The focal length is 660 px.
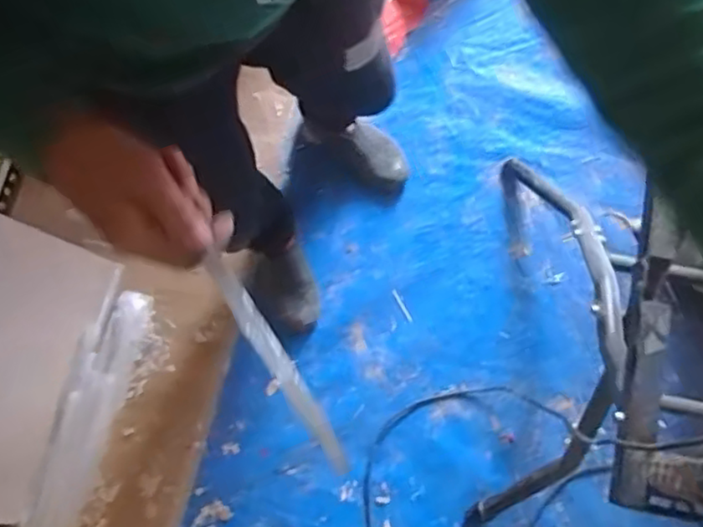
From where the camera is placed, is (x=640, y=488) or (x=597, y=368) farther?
(x=597, y=368)

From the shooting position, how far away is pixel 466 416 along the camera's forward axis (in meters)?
1.283

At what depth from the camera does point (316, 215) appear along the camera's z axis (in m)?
1.392

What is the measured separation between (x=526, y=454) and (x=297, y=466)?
1.440 ft

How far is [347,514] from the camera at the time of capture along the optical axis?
1253 millimetres

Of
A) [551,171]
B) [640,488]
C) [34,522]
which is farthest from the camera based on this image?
[551,171]

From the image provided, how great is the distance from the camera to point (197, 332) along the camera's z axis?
1.368 metres

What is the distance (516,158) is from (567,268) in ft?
0.820

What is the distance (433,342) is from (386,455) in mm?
239

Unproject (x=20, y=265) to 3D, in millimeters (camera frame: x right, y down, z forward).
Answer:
(-659, 4, 1316)

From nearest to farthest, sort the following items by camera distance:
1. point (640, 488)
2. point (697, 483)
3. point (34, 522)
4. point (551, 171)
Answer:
1. point (697, 483)
2. point (640, 488)
3. point (34, 522)
4. point (551, 171)

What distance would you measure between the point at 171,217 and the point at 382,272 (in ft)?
3.155

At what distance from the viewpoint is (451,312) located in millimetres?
1341

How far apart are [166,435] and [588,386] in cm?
83.3

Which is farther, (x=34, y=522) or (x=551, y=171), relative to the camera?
(x=551, y=171)

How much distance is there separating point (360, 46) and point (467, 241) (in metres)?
0.672

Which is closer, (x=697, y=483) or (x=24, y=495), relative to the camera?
(x=697, y=483)

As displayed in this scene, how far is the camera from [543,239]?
1.348 m

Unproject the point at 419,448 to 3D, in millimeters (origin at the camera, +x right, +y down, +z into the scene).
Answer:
(132, 359, 1282)

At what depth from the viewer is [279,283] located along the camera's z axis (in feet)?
4.462

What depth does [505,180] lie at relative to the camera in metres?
1.381

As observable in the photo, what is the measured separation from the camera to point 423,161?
1393mm

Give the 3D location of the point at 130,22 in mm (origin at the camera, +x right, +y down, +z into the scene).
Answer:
(-165, -181, 495)
